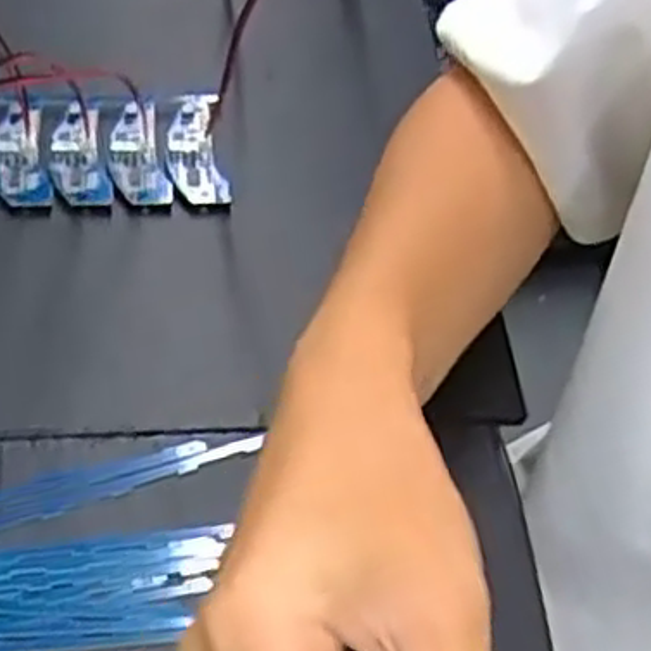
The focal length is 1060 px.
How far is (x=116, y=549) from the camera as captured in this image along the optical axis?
1.241 ft

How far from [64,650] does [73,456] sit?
73 mm

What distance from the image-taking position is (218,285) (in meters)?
0.464

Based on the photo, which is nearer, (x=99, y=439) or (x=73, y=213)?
(x=99, y=439)

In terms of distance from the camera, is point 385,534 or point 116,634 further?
point 116,634

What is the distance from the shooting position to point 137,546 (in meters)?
0.379

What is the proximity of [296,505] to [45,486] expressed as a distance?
16.8 centimetres

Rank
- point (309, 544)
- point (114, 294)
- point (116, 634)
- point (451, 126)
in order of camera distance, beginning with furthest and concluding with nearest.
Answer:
1. point (114, 294)
2. point (451, 126)
3. point (116, 634)
4. point (309, 544)

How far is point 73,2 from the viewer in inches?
21.60

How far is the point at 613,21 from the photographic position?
0.331 meters

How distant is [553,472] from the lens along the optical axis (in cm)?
41.6

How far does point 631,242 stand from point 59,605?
0.227m

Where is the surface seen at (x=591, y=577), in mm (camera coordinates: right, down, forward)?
(106, 101, 423)

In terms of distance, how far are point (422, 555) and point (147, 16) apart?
41.0cm

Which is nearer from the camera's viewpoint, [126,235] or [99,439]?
[99,439]

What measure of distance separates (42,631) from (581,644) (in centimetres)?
22.1

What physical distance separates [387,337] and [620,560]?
0.540 ft

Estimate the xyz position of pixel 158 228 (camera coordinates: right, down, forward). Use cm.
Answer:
(-7.5, -4.3, 47.3)

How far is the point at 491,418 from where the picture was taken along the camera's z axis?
1.407ft

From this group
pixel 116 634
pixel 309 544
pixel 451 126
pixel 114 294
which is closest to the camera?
pixel 309 544

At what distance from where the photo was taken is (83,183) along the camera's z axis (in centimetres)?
47.4

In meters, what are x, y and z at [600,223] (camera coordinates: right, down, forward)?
(0.105, -0.039, 0.409)

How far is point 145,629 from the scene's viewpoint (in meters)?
0.361
